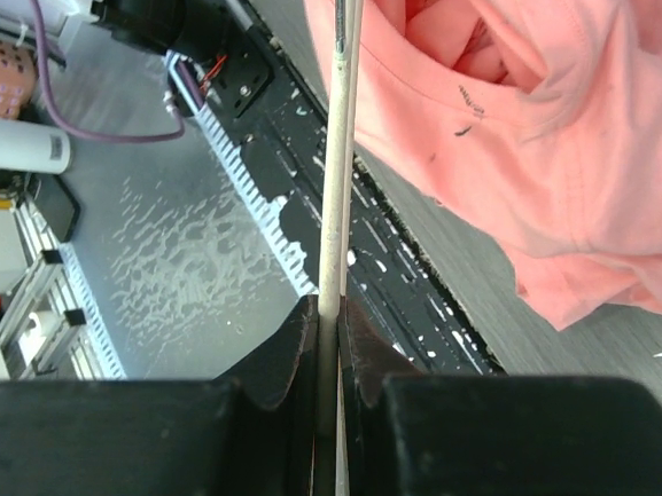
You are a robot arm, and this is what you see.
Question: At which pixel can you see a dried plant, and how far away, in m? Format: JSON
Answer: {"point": null, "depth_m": null}

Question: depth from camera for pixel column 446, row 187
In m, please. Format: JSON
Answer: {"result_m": 0.305}

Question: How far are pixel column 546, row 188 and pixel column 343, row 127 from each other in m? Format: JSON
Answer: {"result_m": 0.179}

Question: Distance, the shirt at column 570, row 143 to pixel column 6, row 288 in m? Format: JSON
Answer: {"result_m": 3.205}

